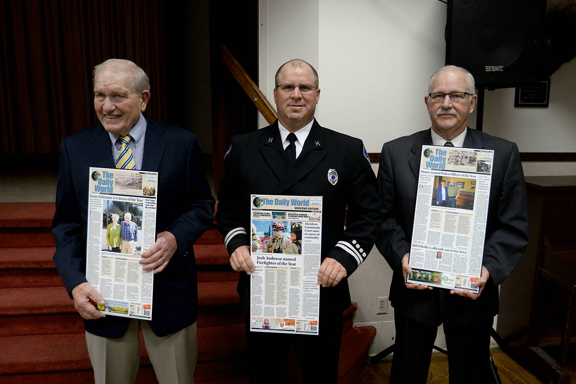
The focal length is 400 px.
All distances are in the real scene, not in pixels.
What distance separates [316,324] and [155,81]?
4.77 m

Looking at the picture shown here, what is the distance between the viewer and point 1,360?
2010mm

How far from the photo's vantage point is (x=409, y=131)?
256 centimetres

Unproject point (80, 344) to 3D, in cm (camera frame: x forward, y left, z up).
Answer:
(213, 112, -82)

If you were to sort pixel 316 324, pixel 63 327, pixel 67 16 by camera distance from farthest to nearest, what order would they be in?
pixel 67 16
pixel 63 327
pixel 316 324

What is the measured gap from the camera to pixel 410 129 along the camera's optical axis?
101 inches

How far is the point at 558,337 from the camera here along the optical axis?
261cm

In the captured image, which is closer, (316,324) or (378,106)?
(316,324)

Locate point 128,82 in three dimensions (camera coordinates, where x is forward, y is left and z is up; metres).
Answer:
(1.30, 0.52, 0.36)

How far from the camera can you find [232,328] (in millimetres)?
2264

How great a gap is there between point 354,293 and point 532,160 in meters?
1.50

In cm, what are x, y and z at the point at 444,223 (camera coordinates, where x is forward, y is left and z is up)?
(142, -56, -11)

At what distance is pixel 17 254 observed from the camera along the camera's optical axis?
8.14ft

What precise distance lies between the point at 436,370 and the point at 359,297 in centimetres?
63

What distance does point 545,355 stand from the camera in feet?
7.94

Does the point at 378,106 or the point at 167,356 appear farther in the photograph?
the point at 378,106

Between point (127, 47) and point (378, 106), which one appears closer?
point (378, 106)

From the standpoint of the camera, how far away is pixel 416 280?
4.79ft

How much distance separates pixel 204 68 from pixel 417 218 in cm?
526

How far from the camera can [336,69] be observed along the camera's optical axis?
2.42 m

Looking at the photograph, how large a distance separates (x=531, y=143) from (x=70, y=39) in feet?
17.1

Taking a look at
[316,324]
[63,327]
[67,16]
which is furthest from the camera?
[67,16]

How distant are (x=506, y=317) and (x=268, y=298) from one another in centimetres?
210
